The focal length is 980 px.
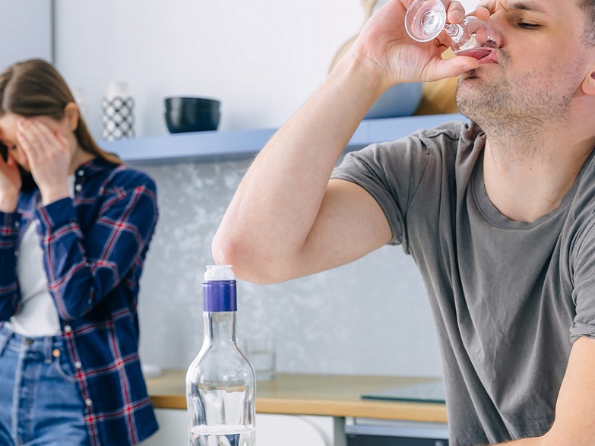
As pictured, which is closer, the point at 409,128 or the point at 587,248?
the point at 587,248

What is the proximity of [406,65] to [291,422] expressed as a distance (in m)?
1.22

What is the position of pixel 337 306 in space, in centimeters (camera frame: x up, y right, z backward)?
(-26, 13, -309)

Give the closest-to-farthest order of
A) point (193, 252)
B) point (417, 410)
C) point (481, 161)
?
point (481, 161), point (417, 410), point (193, 252)

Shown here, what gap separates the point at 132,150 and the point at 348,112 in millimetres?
1738

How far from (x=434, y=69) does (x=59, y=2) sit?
252 centimetres

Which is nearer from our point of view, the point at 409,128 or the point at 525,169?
the point at 525,169

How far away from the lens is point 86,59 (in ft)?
11.7

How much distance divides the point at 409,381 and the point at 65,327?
104 centimetres

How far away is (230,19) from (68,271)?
127 centimetres

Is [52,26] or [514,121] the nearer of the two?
[514,121]

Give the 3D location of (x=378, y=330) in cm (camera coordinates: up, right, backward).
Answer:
(-33, 25, -302)

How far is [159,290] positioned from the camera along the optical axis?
3.39 meters

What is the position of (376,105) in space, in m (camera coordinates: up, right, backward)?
(0.32, 0.22, -2.67)

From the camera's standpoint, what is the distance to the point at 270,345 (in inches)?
117

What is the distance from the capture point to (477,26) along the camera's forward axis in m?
1.34

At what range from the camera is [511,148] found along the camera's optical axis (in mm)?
1414

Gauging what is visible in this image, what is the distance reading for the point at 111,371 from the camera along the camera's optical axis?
7.87 feet

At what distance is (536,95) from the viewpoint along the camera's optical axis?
1.37 metres

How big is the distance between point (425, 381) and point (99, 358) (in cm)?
98

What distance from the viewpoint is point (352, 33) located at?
305cm

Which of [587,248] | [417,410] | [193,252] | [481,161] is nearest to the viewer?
[587,248]

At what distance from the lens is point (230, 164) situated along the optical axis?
3.24 m
